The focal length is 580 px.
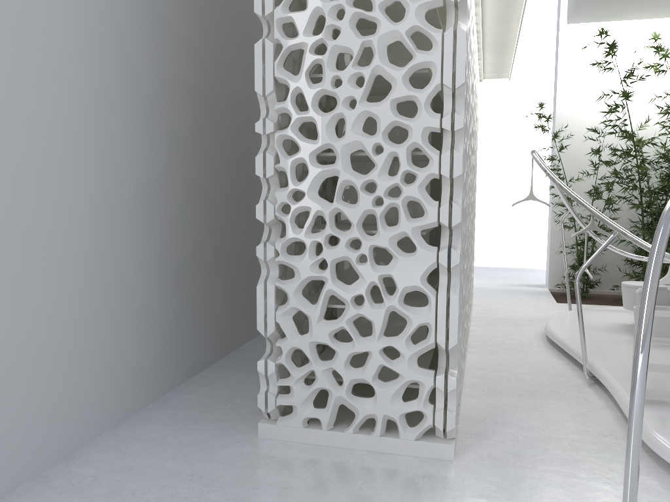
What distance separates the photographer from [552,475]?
10.9 ft

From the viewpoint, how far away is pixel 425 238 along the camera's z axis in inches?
170

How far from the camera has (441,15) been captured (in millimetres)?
4979

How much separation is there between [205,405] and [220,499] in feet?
4.53

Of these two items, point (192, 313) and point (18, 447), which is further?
point (192, 313)

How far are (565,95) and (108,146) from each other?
25.4ft

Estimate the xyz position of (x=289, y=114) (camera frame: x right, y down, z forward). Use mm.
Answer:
(-279, -838, 3566)

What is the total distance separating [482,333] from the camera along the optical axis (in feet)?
21.6

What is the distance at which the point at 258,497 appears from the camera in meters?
3.05

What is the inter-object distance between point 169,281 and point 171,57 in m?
1.75

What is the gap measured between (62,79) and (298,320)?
2141 millimetres

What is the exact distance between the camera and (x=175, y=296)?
4.68 meters

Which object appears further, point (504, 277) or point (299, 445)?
point (504, 277)

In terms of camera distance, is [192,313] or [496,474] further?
[192,313]

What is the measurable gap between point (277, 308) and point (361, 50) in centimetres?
166

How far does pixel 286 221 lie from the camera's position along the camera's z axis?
3.59m

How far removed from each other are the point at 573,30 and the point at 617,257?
367 cm

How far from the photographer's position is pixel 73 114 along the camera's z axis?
11.4 feet

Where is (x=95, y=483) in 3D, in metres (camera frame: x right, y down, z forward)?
(-1.32, 1.28, 3.20)

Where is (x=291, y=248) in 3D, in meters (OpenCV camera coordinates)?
(-0.30, -0.02, 4.02)

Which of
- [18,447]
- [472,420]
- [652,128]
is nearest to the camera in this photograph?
[18,447]

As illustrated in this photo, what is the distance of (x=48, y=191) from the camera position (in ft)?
10.8

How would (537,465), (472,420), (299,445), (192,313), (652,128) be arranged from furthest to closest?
(652,128) → (192,313) → (472,420) → (299,445) → (537,465)
